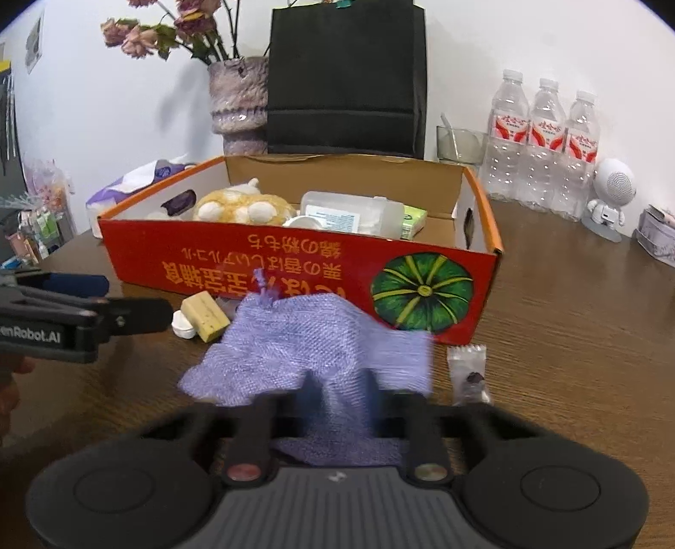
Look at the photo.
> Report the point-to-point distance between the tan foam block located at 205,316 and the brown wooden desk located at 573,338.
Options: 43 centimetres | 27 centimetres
27 centimetres
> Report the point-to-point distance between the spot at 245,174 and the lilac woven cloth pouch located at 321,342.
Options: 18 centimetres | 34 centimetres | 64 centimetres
34 centimetres
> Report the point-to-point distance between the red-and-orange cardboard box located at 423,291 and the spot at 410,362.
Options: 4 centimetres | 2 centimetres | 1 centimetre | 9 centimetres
4 centimetres
